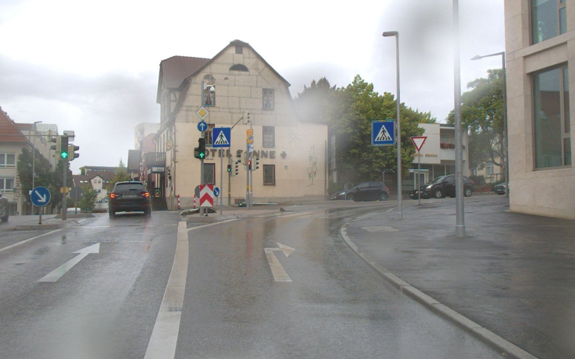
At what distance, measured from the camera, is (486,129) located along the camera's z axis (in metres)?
58.7

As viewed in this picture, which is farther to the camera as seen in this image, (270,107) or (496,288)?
(270,107)

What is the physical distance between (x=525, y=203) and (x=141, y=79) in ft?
48.6

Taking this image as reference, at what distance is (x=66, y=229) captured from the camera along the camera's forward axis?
17.3m

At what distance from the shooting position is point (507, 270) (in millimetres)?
9138

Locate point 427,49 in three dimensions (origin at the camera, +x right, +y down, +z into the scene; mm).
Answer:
(4632, -4094, 19299)

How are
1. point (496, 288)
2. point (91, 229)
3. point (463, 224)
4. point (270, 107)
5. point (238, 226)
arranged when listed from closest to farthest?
point (496, 288), point (463, 224), point (91, 229), point (238, 226), point (270, 107)

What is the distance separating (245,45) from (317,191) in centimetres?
1305

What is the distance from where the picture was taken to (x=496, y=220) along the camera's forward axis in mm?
17407

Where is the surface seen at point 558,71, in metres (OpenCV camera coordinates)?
(8.80, -3.35, 19.11)

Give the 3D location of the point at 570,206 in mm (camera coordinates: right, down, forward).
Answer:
(8688, 781, 18175)

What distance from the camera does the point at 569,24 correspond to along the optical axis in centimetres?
1820

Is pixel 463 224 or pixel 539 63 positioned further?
pixel 539 63

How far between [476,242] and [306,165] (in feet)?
121

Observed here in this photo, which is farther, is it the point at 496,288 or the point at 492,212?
the point at 492,212

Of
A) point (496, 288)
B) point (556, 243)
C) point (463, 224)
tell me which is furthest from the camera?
point (463, 224)

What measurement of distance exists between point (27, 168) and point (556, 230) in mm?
63609

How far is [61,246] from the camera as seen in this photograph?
58.3ft

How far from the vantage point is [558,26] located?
18983mm

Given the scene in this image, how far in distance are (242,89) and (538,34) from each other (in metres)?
30.1

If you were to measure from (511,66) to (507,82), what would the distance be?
23.1 inches

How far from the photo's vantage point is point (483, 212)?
1989cm

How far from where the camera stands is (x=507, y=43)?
20793mm
